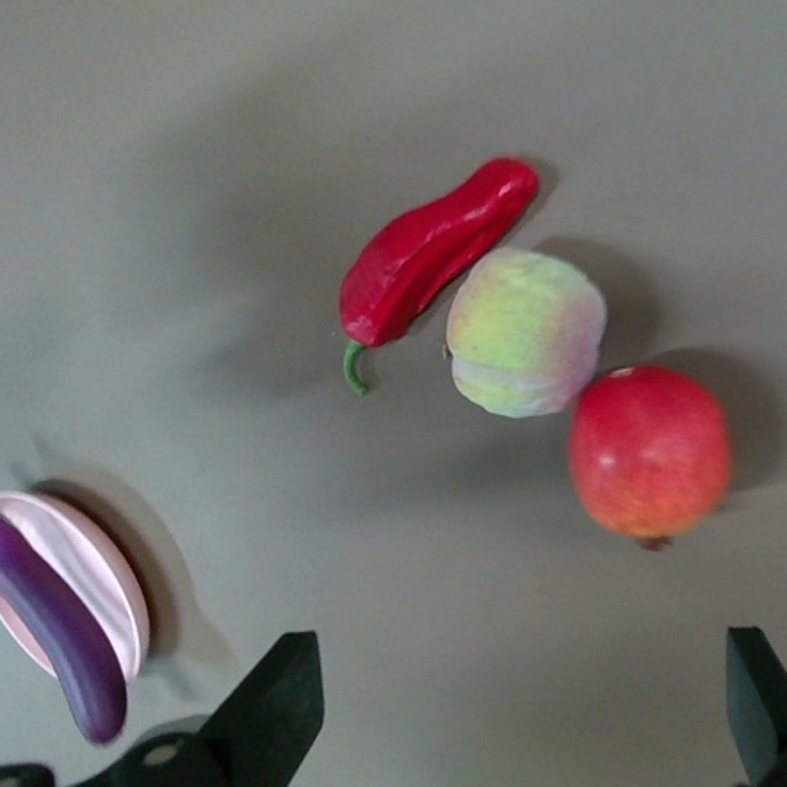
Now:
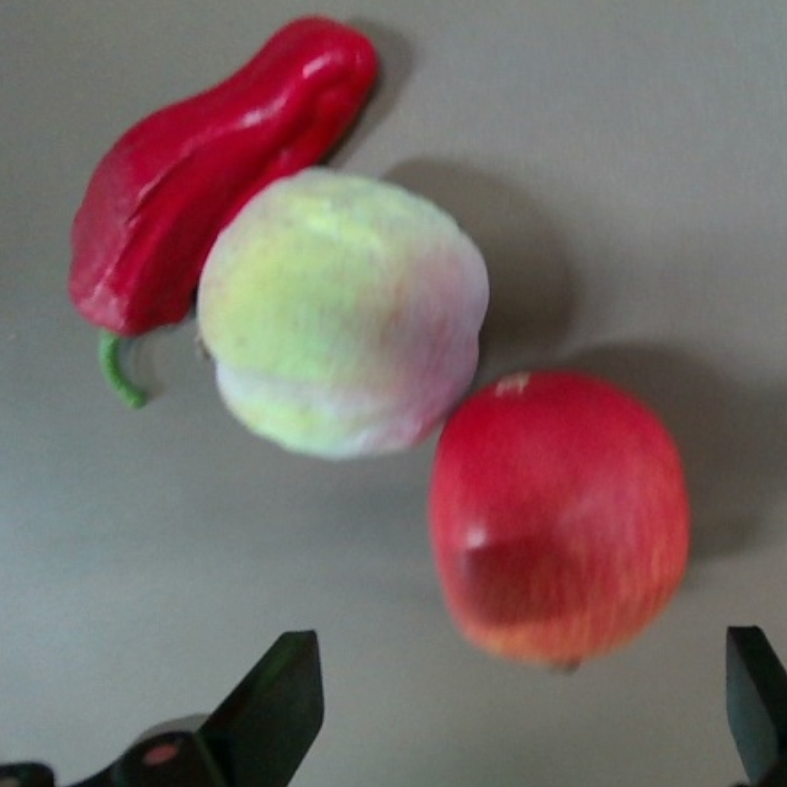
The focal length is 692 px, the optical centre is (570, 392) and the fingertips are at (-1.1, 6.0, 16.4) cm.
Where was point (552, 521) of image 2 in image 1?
[647, 449]
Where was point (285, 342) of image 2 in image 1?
[500, 348]
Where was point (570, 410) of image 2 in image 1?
[657, 387]
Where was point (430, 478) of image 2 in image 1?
[572, 426]
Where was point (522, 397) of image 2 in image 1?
[629, 379]
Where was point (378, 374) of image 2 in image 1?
[549, 366]
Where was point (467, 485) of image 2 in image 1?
[599, 429]
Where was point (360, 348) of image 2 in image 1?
[541, 351]
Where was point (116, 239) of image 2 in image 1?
[379, 288]
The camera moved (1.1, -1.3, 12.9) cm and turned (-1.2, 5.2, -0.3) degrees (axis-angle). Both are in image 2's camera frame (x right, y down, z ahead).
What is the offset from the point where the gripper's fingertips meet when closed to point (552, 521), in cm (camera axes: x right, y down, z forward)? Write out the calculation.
Same point in image 1: (647, 449)
Lens distortion: small
Corrected for the turn = (647, 449) rotated by (1.2, -5.2, 0.3) degrees = (584, 434)
Parallax in y = 434 - 521 = -87 px
Pixels from centre = 434 - 392 = 42 px
Depth = (focal length · move down - pixels from centre · move ahead) / parallax = (692 · (-1.3) - 42 · 12.9) / (-87) = (-899.6 - 541.8) / (-87) = -1441.4 / (-87) = 16.6 cm
Right of the camera = (x - centre x) · depth / focal length = (552 - 570) · 16.6 / 692 = -0.4 cm
Down from the camera = (y - centre y) · depth / focal length = (521 - 392) · 16.6 / 692 = 3.1 cm
Offset = (right, down, depth) - fingertips = (-0.4, 3.1, 16.6) - (-1.1, 6.0, 16.4) = (0.7, -2.9, 0.2) cm
If I closed now, would that point be between the fingertips? no
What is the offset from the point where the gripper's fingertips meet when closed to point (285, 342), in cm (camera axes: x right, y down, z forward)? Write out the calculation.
Same point in image 1: (500, 348)
Lens distortion: small
Corrected for the turn = (500, 348) rotated by (1.2, -5.2, 0.3) degrees = (436, 332)
Parallax in x = 436 - 285 = 151 px
Pixels from centre = 436 - 570 = -134 px
Depth = (focal length · move right - pixels from centre · move ahead) / parallax = (692 · 1.1 - (-134) · 12.9) / 151 = (761.2 - (-1728.6)) / 151 = 2489.8 / 151 = 16.5 cm
Right of the camera = (x - centre x) · depth / focal length = (285 - 570) · 16.5 / 692 = -6.8 cm
Down from the camera = (y - centre y) · depth / focal length = (342 - 392) · 16.5 / 692 = -1.2 cm
Offset = (right, down, depth) - fingertips = (-6.8, -1.2, 16.5) - (-1.1, 6.0, 16.4) = (-5.7, -7.2, 0.1) cm
If I closed now, would that point be between the fingertips? no
